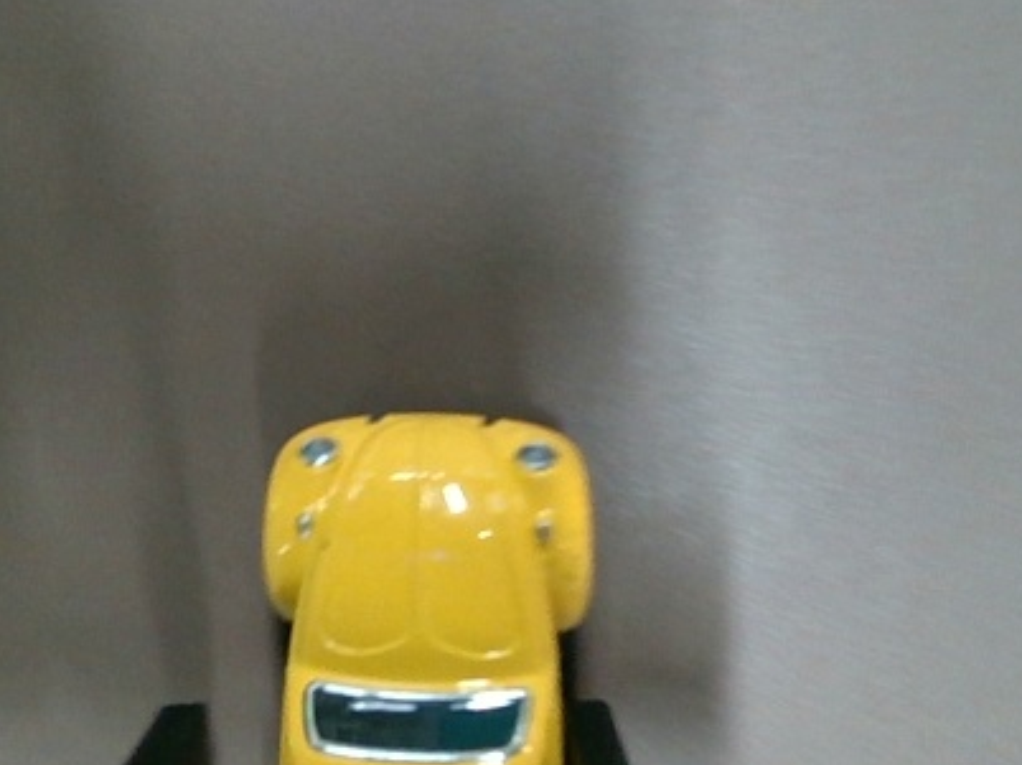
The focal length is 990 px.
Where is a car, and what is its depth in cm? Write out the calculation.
Pixel: (425, 725)
Opposite edges: (283, 701), (563, 701)
Span in pixels = 563 - 283 = 280 px
Real span: about 3.5 cm
Distance = focal length * real span / span in pixels = 990 * 3.5 / 280 = 12.4 cm
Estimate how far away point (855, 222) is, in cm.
14.6
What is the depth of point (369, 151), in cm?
14.9
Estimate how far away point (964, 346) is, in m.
0.147
